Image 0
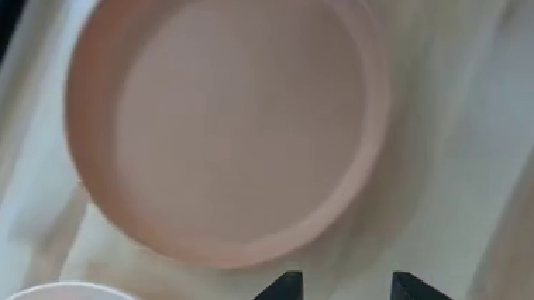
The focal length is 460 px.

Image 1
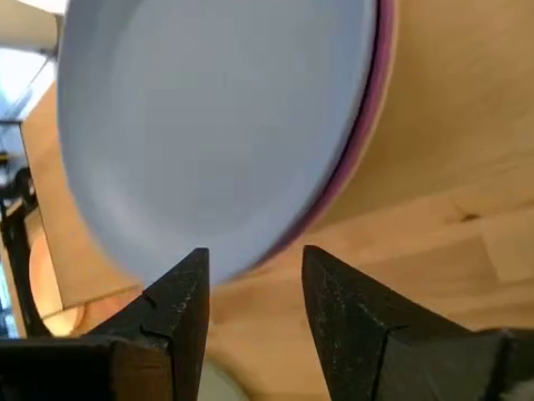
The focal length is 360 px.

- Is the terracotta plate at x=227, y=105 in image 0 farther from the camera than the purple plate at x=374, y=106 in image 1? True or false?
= true
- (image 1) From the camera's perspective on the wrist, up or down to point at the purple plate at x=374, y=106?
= up
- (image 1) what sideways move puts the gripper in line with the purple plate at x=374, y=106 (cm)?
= 3.7 right
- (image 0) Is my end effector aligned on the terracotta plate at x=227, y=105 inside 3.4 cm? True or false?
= false
